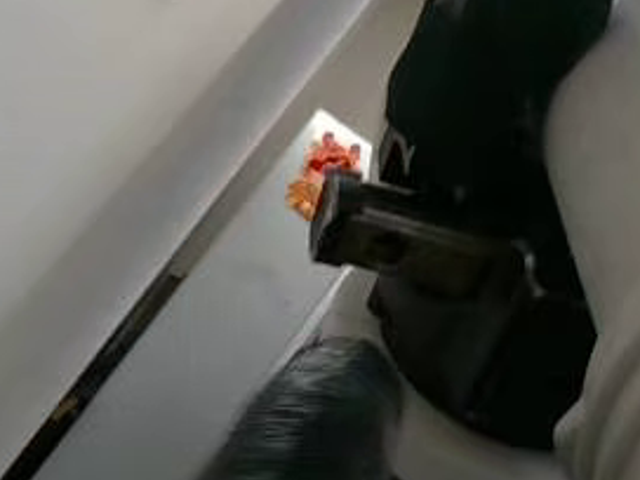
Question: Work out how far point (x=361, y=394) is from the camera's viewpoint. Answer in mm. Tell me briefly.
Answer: Approximately 95 millimeters.

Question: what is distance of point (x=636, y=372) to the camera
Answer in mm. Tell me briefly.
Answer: About 81 millimeters from the camera.

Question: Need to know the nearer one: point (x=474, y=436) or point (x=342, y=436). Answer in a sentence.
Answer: That's point (x=342, y=436).

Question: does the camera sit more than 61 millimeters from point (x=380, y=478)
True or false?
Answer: true

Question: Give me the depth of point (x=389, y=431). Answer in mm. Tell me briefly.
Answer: Somewhere near 99 millimeters.

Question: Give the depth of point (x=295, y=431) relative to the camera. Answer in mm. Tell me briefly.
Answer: Depth: 83 millimeters.

